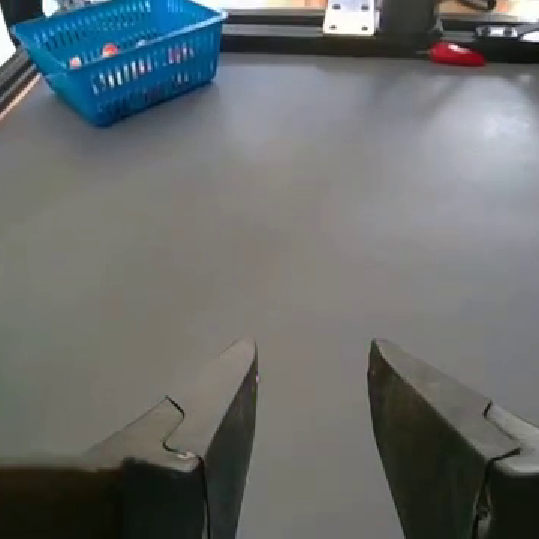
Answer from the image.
Q: When the blue basket seen at 139,62 is dragged toward the photo's centre, which side of it trails, right or left?
A: left
Q: Gripper yanks the red chili pepper seen at 445,53 sideways, camera view: which way does it go, right or left?
A: left
Q: Coming at the red chili pepper seen at 445,53 from the side opposite the gripper: is that from the left or right in the image?
A: right
